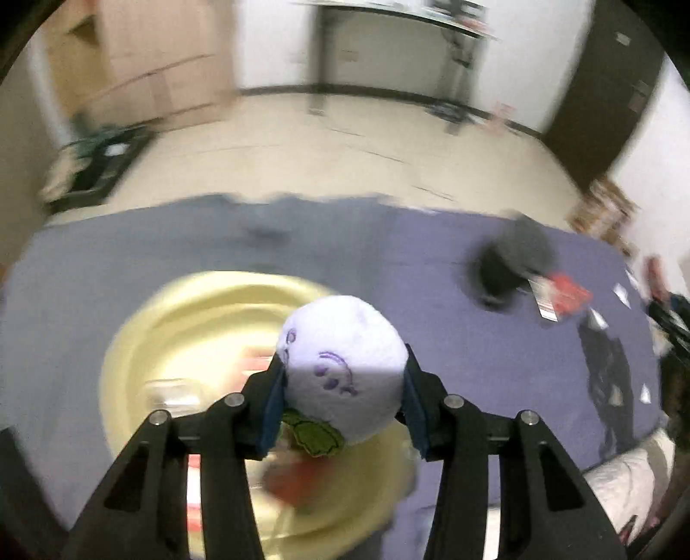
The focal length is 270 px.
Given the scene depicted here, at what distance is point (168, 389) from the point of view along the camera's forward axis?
0.647 ft

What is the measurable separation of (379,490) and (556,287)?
31.9 centimetres

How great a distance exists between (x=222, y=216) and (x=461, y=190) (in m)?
1.126

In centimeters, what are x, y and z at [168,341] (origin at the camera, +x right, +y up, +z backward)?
(-16.8, -5.6, -21.5)

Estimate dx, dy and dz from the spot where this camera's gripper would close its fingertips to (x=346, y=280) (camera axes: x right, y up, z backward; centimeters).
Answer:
(0.4, 3.8, -13.6)

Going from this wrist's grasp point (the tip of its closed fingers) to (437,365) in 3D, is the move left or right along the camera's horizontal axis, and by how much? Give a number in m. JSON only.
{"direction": "right", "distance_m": 0.096}

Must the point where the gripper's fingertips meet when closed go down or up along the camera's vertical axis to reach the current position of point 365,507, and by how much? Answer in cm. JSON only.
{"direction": "down", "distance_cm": 14.3}

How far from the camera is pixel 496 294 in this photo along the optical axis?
0.877ft

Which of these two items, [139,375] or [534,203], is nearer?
[139,375]

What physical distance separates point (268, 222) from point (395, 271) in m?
0.152

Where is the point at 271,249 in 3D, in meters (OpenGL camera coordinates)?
(-0.074, 0.036, -0.273)

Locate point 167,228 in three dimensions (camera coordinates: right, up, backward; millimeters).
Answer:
(-227, 71, -290)

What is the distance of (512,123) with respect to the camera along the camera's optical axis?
1.594 m

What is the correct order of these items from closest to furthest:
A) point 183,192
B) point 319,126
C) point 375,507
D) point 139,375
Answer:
point 375,507
point 139,375
point 183,192
point 319,126

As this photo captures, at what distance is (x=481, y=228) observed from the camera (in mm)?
321

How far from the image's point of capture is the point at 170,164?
106.8cm

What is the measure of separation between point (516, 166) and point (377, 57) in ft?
3.817

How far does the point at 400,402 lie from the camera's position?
0.100 m

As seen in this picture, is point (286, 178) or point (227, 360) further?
point (286, 178)

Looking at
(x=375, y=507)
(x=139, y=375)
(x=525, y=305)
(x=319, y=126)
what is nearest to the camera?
(x=375, y=507)

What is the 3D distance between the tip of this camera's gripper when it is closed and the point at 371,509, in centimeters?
14.5

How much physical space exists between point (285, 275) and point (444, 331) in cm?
17.2

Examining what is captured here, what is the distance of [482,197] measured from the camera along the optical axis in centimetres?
109.8

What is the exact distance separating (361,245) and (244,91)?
1874mm

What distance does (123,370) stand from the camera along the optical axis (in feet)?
0.580

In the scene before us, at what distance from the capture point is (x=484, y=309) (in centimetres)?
27.2

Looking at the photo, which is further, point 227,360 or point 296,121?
point 296,121
